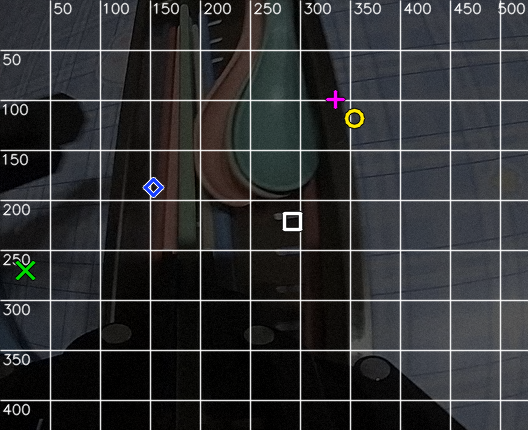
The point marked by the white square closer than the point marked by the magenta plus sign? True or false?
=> False.
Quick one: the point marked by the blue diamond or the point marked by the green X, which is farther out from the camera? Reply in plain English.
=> Of the point marked by the green X and the point marked by the blue diamond, the more remote from the camera is the point marked by the green X.
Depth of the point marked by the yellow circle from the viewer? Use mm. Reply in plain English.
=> The point marked by the yellow circle is at a depth of 173 mm.
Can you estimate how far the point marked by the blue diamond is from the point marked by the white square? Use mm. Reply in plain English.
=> The vector from the point marked by the white square to the point marked by the blue diamond has a length of 64 mm.
